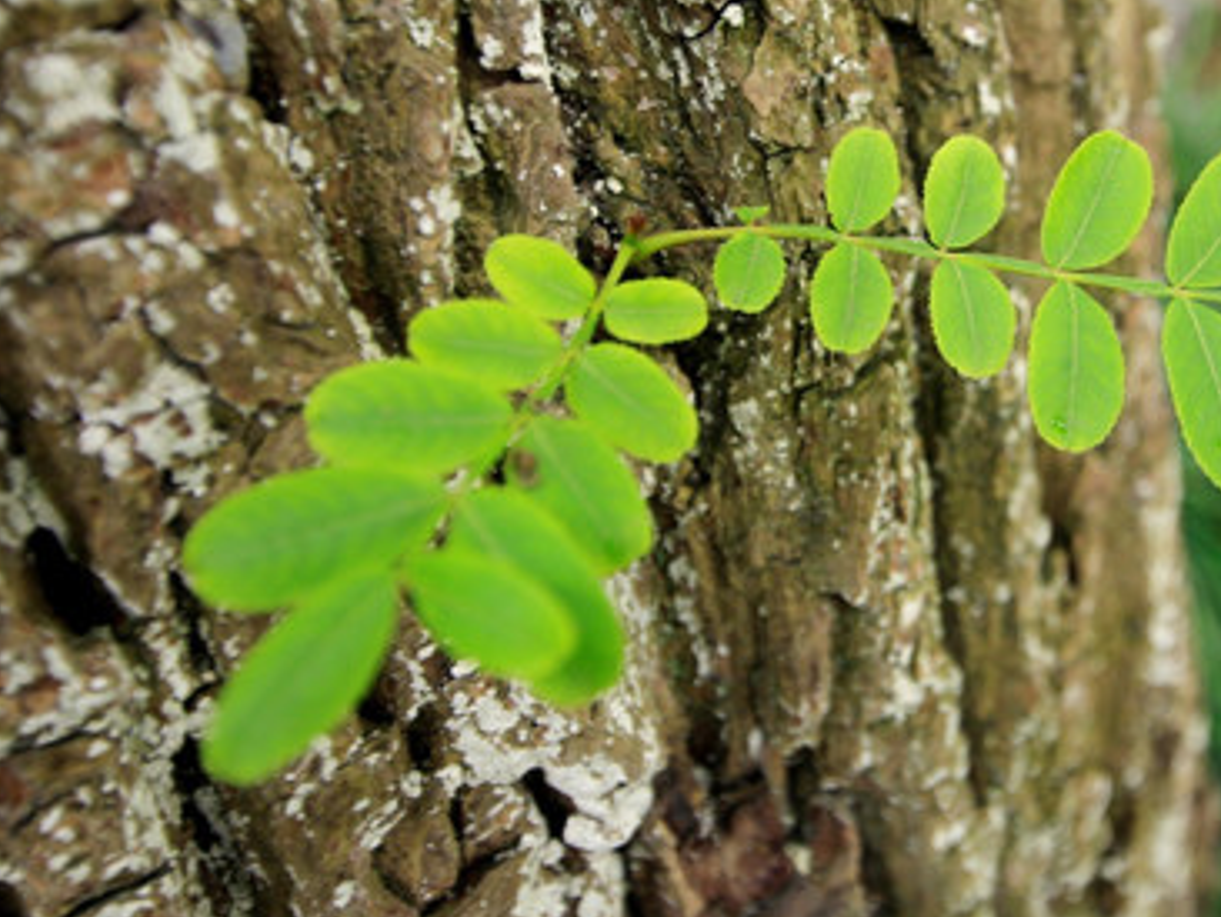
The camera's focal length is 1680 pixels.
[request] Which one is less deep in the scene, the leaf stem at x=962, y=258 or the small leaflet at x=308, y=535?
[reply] The small leaflet.
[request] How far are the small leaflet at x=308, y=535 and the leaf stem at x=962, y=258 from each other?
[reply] 0.08 metres.
